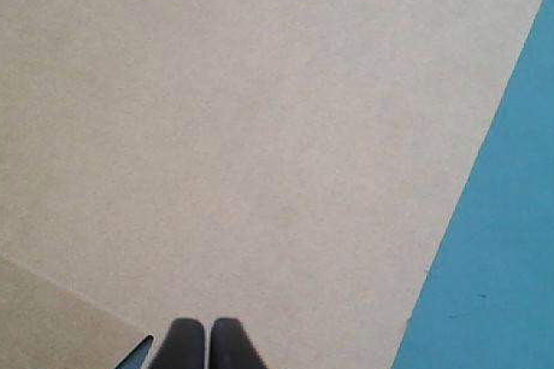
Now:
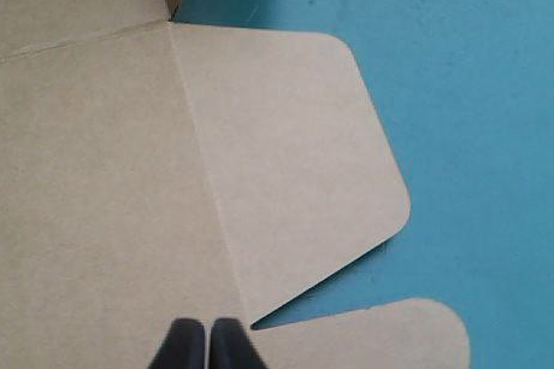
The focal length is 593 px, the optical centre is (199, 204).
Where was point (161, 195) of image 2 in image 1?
[173, 155]
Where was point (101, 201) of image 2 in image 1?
[108, 160]
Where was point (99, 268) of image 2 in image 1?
[105, 232]
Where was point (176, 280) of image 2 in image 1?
[187, 246]
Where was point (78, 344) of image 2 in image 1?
[84, 312]
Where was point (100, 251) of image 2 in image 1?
[107, 214]
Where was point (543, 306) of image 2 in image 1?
out of view
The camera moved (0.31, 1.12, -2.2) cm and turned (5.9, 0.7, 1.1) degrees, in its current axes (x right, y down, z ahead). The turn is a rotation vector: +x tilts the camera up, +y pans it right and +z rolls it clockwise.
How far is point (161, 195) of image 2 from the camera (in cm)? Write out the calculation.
Match in image 1: (173, 155)
Lens distortion: small
Without the rotation = (173, 155) rotated by (-5.9, -0.7, -1.1) degrees = (165, 217)
Parallax in y = 217 - 195 = 22 px
Pixels from centre = 217 - 204 = 13 px
Depth = (focal length × move down - pixels from centre × move ahead) / parallax = (593 × 1.12 - 13 × (-2.2)) / 22 = (664.16 - (-28.6)) / 22 = 692.76 / 22 = 31.5 cm
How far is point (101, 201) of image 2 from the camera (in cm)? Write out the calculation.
Match in image 1: (108, 160)
Lens distortion: small
Without the rotation = (108, 160) rotated by (-5.9, -0.7, -1.1) degrees = (101, 223)
Parallax in y = 223 - 201 = 22 px
Pixels from centre = 223 - 204 = 19 px
Depth = (focal length × move down - pixels from centre × move ahead) / parallax = (593 × 1.12 - 19 × (-2.2)) / 22 = (664.16 - (-41.8)) / 22 = 705.96 / 22 = 32.1 cm
